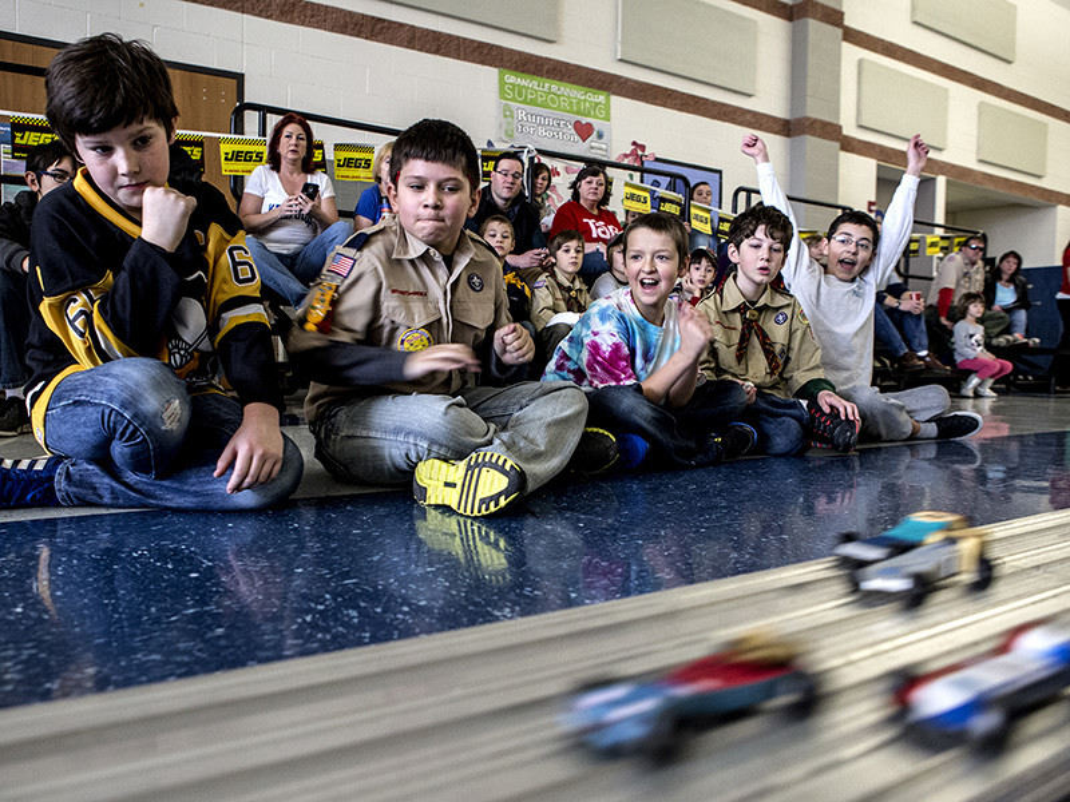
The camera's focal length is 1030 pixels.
how far away is the black and yellow hockey jersey from the camera in this shot
(a) 42 cm (b) 183 cm (c) 87 cm
b
Is point [594, 441] nearer than 500 cm to the camera or not?
(a) Yes (b) No
a
I want to know how far the seated child at [428, 348] is from the camera.
(a) 203 cm (b) 131 cm
a
What's the depth to point [42, 241]?
(a) 187 cm (b) 623 cm (c) 341 cm (d) 102 cm
a
